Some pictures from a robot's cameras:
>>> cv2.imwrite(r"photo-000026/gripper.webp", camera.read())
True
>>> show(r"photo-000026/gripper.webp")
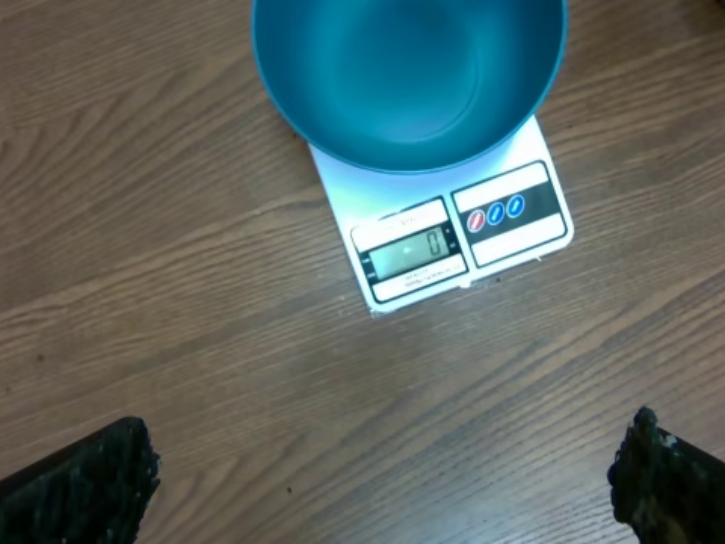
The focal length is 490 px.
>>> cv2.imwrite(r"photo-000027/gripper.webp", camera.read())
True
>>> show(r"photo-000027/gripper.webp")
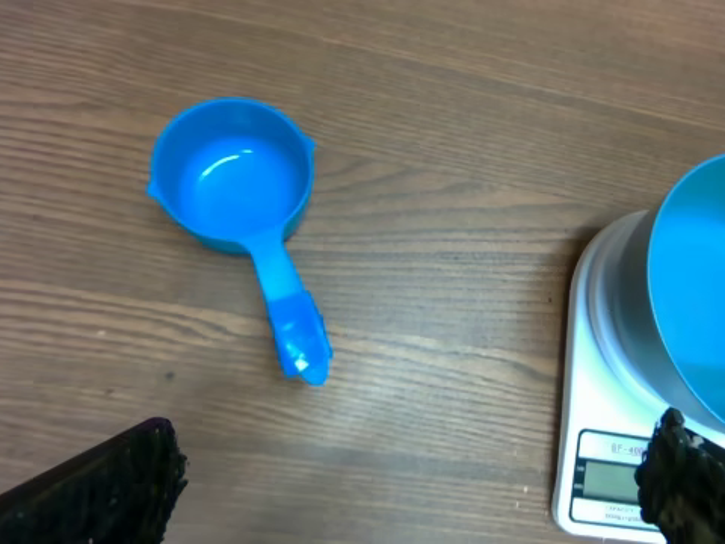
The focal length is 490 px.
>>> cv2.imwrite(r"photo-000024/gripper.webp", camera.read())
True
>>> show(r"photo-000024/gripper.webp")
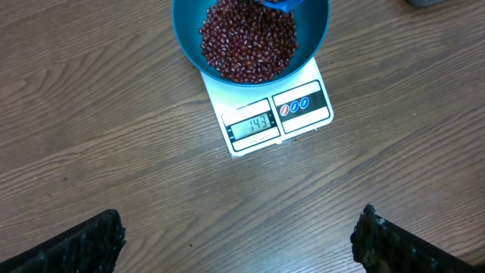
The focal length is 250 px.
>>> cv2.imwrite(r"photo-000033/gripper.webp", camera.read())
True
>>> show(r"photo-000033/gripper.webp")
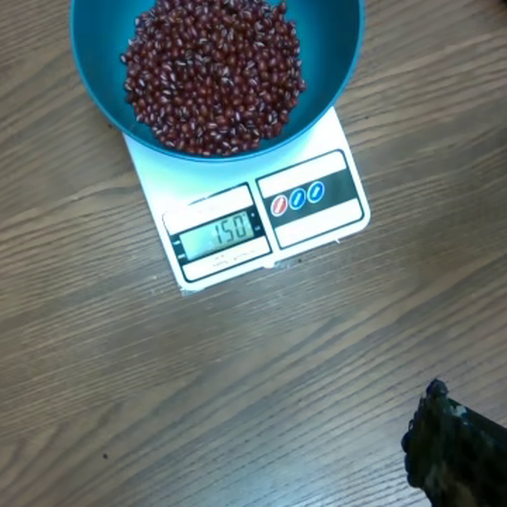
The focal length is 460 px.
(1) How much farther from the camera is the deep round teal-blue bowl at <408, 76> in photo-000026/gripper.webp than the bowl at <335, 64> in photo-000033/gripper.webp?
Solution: 0.045 meters
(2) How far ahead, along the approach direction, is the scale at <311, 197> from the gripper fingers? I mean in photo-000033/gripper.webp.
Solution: 0.251 meters
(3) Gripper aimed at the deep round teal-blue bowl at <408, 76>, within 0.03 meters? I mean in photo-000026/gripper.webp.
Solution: no
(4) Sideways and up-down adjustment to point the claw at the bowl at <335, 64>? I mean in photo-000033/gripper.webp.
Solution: 0.083 meters to the right, 0.054 meters up
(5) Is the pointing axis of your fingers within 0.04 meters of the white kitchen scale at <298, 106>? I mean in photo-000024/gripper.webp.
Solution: no
